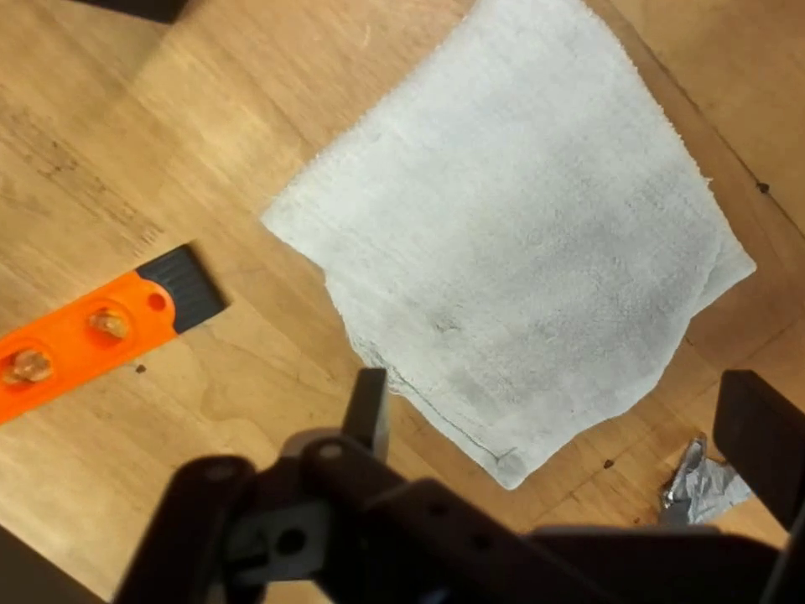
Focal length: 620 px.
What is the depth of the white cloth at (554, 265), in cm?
28.9
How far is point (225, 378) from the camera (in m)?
0.343
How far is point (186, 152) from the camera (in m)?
0.306
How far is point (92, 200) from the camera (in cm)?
31.6
